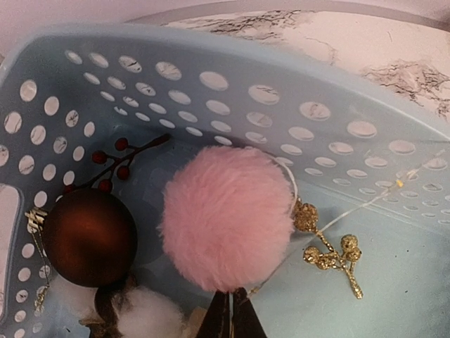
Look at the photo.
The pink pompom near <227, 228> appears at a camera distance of 7.7 cm.
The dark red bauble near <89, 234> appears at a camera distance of 8.7 cm.
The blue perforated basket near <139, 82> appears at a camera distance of 7.9 cm.
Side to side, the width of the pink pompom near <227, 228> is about 4.7 cm.
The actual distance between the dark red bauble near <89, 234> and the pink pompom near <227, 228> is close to 6.1 cm.
